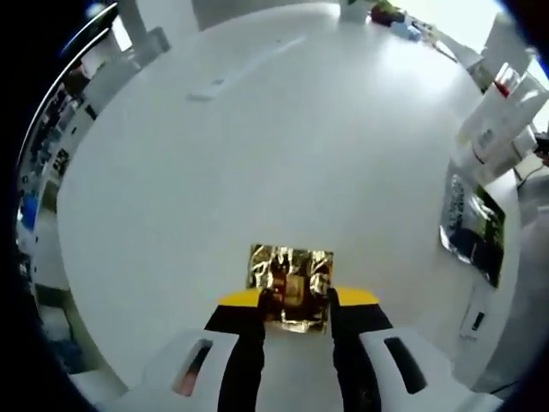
How far back from the lens is the crinkled gold foil sachet at (290, 276)? Tell me briefly.
The distance between the lens and the crinkled gold foil sachet at (290, 276) is 122 millimeters.
Can you tell how far the white table at (256, 154) is from the camera? Tell me briefly.
From where the picture was taken, the white table at (256, 154) is about 162 millimeters away.
Which of point (415, 106) and point (357, 258) is at the front, depth-wise? Tell me briefly.
Checking point (415, 106) against point (357, 258), the one with less depth is point (357, 258).
What is the depth value of point (436, 146)? Tell me briefly.
Point (436, 146) appears at a camera distance of 164 millimeters.
How far apart, point to point, are point (383, 322) and the white table at (256, 154)? Tell me briefly.
Point (383, 322) and the white table at (256, 154) are 160 millimeters apart.
Pick the nearer of point (172, 133) and point (340, 265). Tell me briefly.
Of point (172, 133) and point (340, 265), nearest the camera position is point (340, 265).
Which of point (383, 322) and point (218, 120) is the camera farther from? Tell me briefly.
Comparing point (383, 322) with point (218, 120), the object at greater depth is point (218, 120).
